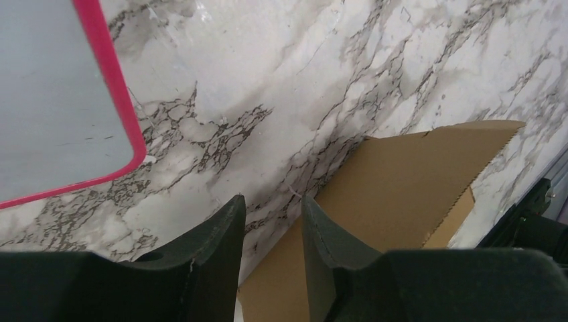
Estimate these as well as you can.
Distance from the claw tips to the cardboard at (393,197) is estimated at 76 millimeters.
